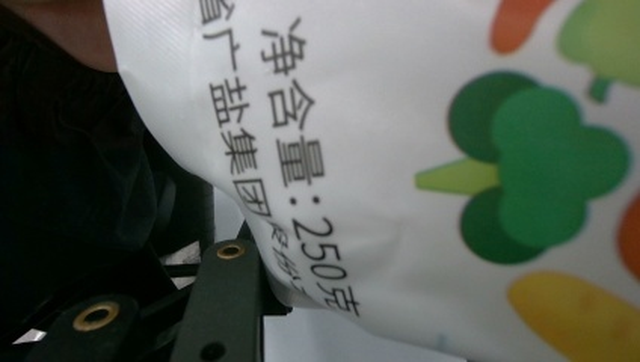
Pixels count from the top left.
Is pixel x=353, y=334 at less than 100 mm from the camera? no
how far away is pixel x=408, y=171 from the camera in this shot 51 mm
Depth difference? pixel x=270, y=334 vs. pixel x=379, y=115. 155 mm
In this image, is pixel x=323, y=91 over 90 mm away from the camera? no
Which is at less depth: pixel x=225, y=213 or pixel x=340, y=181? pixel x=340, y=181
